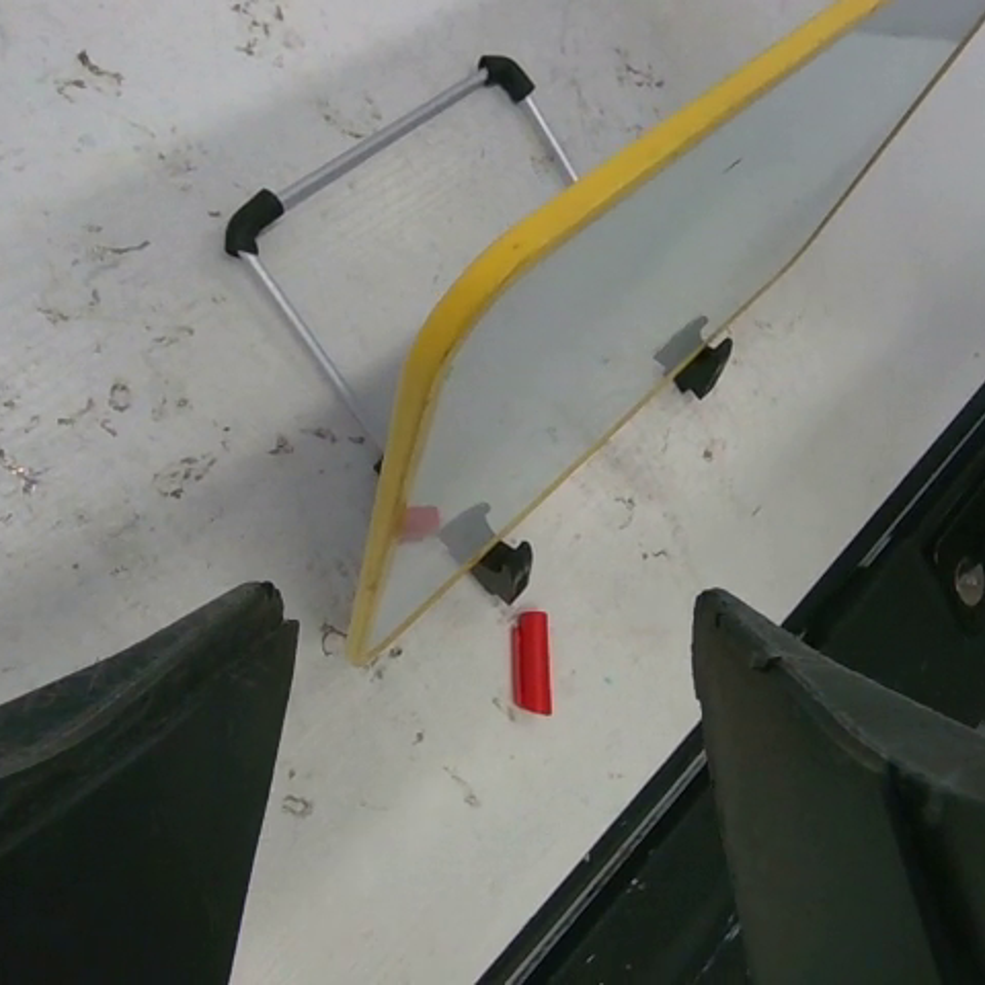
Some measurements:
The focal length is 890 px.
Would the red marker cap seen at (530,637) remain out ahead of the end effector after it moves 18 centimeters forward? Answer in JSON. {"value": false}
